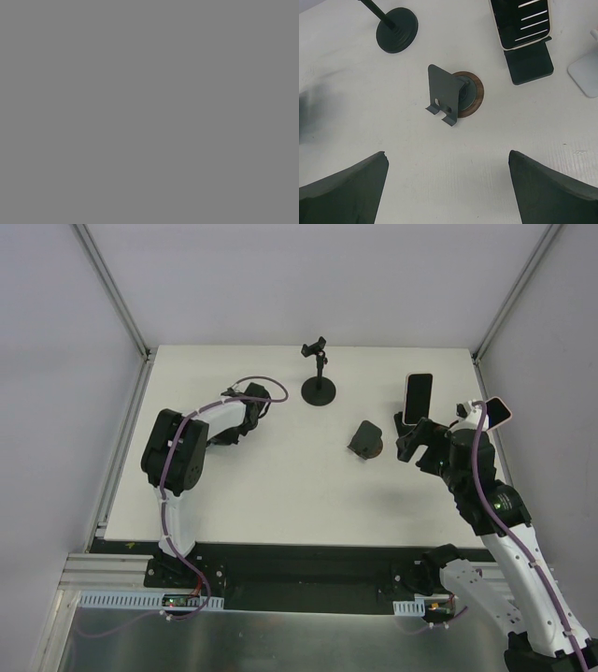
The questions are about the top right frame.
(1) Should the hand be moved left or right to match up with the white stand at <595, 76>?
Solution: Right.
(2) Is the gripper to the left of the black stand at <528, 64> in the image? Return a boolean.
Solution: True
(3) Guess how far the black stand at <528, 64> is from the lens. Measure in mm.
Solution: Roughly 366 mm.
